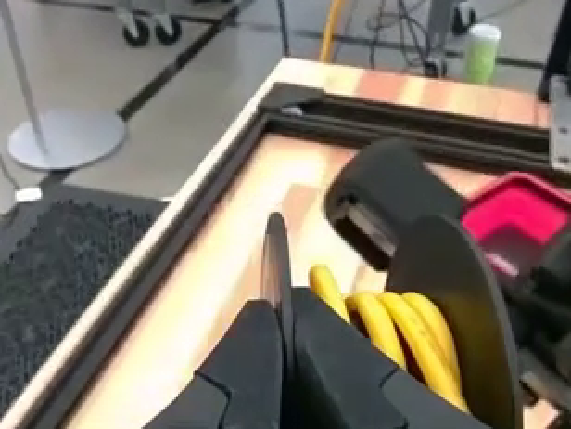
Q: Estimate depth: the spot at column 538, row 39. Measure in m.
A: 2.632
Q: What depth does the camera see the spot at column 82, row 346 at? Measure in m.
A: 0.408
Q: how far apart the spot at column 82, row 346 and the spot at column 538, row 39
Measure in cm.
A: 265.7
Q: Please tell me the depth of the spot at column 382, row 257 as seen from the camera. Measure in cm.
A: 23.4
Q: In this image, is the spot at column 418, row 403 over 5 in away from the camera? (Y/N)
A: N
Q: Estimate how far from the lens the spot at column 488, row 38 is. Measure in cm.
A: 217.4
